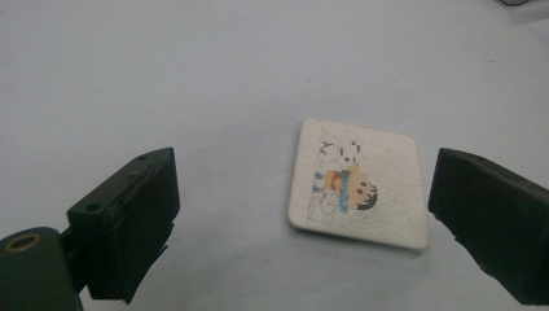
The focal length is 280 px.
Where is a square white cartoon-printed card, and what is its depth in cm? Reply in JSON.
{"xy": [358, 200], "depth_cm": 12.1}
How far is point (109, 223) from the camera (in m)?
0.059
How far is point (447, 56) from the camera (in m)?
0.189
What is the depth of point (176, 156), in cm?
13.4
